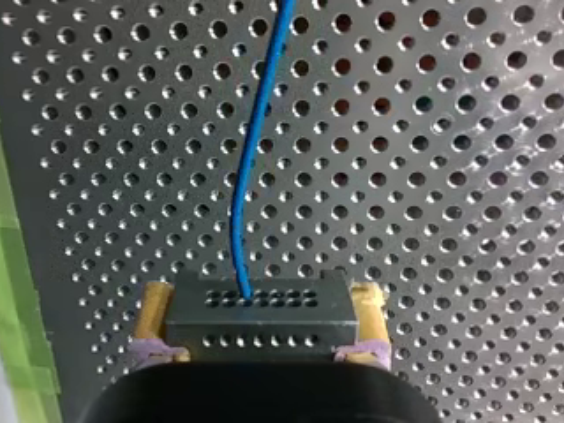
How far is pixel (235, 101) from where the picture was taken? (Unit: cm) around 27.7 cm
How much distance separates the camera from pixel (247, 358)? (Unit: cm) around 11.6 cm
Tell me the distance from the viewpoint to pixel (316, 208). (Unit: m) around 0.299 m
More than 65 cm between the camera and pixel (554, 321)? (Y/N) N
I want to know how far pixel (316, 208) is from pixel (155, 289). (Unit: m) around 0.182 m
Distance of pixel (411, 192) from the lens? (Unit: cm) around 29.0 cm
